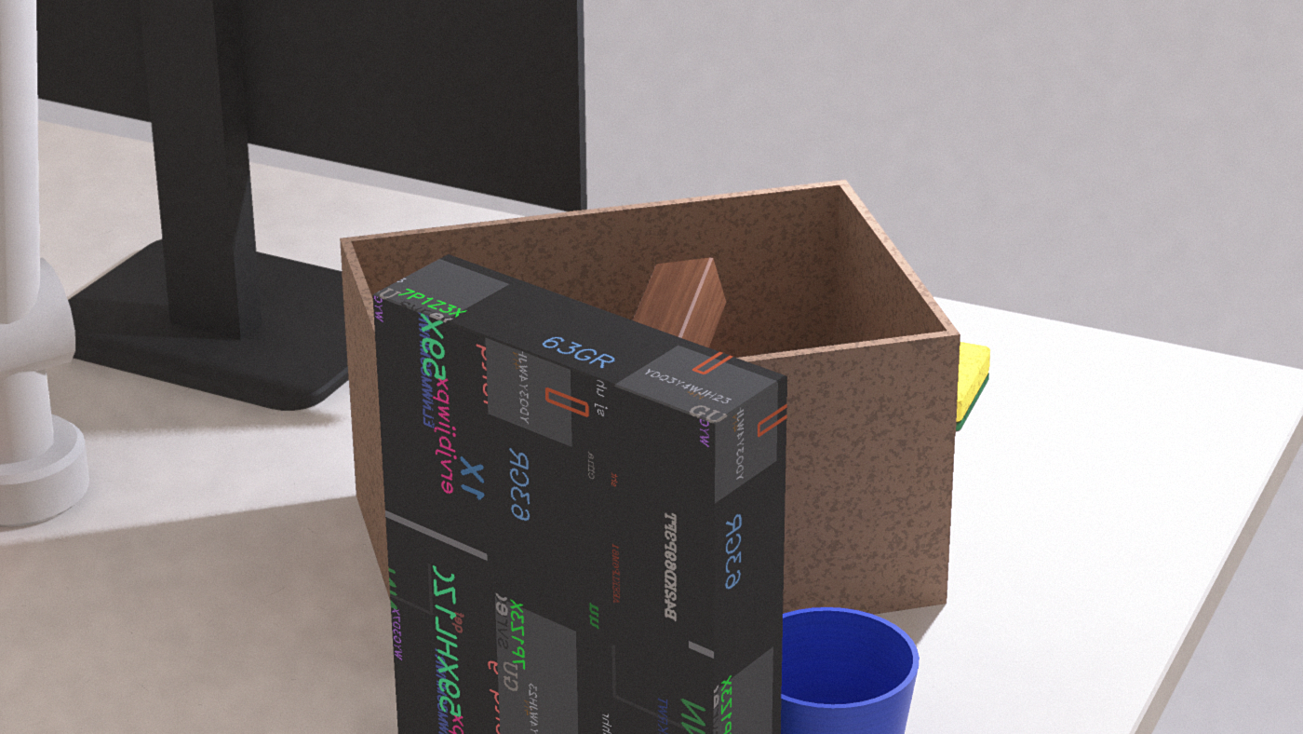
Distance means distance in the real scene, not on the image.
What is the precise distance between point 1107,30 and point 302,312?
2905 mm

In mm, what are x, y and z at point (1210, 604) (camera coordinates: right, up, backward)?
(316, -135, -1644)

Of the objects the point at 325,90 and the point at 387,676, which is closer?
the point at 387,676

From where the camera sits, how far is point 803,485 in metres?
1.559

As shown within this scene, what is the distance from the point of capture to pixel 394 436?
1.384m

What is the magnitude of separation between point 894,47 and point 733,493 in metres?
3.343

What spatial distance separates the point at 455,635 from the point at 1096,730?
1.140ft

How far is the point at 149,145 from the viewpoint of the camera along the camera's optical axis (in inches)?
85.42

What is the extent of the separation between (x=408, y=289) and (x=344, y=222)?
0.706 metres

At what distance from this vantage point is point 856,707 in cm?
137.0

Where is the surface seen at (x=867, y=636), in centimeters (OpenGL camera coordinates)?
(10.7, -13.4, -144.0)

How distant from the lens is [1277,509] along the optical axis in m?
3.333

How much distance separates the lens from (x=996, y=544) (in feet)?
5.493

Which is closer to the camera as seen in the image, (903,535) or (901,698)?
(901,698)

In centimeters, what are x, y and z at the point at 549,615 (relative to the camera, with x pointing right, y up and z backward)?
(-4.8, -11.6, -136.4)

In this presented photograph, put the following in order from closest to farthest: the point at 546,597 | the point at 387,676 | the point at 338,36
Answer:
the point at 546,597 < the point at 387,676 < the point at 338,36

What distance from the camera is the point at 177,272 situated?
6.155 feet

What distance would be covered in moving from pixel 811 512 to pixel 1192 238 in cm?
248.3

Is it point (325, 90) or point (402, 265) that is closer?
point (402, 265)

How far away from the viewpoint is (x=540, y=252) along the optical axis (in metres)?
1.674

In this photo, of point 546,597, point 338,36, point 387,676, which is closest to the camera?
point 546,597

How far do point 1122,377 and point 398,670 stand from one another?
23.56 inches

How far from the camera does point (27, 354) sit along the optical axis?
1659mm
